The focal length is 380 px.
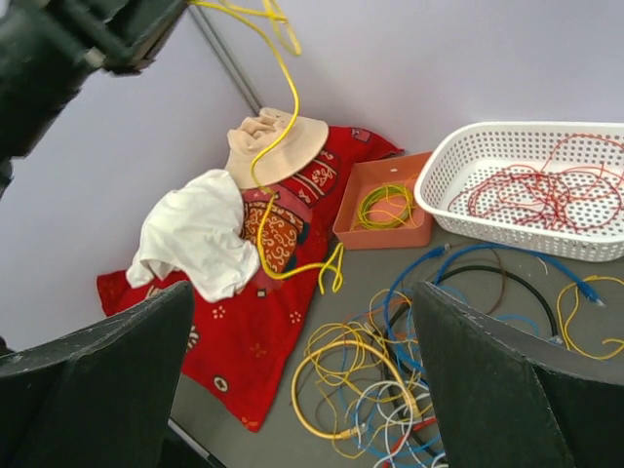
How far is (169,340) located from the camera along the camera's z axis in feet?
0.39

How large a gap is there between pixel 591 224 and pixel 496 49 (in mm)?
321

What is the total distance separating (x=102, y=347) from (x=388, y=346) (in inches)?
23.05

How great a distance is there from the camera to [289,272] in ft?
2.42

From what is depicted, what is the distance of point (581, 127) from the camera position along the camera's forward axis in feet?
2.07

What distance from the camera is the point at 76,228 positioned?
766mm

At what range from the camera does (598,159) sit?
0.65m

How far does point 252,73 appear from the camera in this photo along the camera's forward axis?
0.96 metres

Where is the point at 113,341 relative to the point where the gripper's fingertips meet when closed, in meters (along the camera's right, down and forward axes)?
(-0.041, 0.004, -0.063)

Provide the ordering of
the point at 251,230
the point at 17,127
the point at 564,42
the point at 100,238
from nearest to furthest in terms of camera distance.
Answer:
1. the point at 17,127
2. the point at 564,42
3. the point at 251,230
4. the point at 100,238

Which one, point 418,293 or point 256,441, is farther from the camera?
point 256,441

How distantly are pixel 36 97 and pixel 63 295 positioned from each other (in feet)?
2.06

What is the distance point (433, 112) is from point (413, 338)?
0.46 meters

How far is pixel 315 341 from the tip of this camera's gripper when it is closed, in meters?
0.57

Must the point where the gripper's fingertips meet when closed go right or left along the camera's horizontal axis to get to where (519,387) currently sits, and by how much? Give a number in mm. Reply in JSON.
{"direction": "right", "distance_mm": 44}

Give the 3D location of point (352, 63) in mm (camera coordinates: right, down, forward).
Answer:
(84, -359, 787)

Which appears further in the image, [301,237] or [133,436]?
[301,237]

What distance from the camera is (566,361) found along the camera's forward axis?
2.95 inches

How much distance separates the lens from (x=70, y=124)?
0.73 meters

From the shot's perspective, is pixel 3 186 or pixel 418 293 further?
pixel 3 186

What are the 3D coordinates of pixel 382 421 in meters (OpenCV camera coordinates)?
(0.104, 0.270, 0.556)

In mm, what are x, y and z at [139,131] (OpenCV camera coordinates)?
(-375, -232, 828)

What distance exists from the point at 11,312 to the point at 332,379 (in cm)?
60.8

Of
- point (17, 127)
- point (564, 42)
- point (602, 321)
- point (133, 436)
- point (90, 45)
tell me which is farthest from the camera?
point (564, 42)

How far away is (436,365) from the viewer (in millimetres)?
121

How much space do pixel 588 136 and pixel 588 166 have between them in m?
0.05

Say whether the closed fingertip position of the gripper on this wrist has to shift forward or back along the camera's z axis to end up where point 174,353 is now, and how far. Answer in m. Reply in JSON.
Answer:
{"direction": "back", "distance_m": 0.025}
